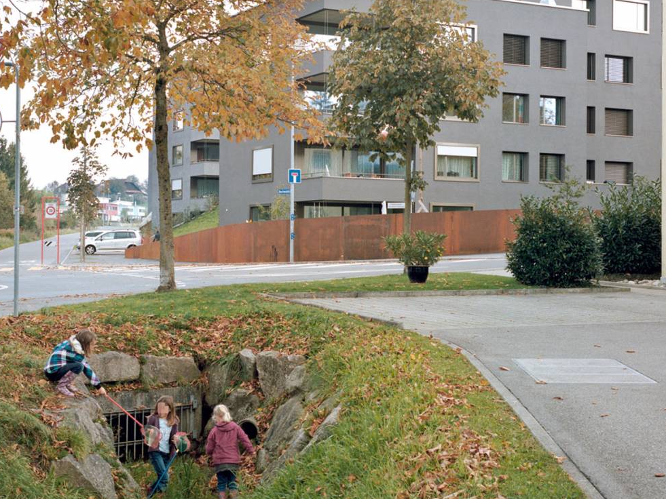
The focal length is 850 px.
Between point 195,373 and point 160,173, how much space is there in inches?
232

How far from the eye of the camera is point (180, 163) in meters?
67.4

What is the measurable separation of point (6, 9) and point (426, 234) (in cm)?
1118

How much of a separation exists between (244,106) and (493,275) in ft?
29.0

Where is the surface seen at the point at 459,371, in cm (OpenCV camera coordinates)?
(123, 119, 840)

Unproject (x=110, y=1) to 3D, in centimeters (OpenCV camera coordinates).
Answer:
(-292, -326, 1099)

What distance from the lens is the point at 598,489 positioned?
509 centimetres

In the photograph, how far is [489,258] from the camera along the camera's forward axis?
33227mm

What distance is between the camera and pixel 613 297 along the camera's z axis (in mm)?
16646

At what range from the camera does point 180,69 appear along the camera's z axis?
595 inches

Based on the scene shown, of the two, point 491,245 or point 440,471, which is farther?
point 491,245

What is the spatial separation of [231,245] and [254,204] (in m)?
5.24

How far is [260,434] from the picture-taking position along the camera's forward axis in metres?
10.1

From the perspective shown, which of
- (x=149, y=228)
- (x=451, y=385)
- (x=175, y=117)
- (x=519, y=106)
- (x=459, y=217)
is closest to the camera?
(x=451, y=385)

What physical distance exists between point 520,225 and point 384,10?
6.18 meters

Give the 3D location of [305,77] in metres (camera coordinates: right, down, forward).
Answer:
(-1.35, -8.55, 42.05)

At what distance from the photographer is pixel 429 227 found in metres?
37.2

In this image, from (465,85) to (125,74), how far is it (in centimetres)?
852

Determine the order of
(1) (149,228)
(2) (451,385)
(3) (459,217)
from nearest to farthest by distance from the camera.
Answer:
(2) (451,385), (3) (459,217), (1) (149,228)

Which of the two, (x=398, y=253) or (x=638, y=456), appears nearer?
(x=638, y=456)

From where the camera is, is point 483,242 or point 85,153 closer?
point 483,242

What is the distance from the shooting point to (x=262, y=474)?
28.9ft

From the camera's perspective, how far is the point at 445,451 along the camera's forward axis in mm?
5791
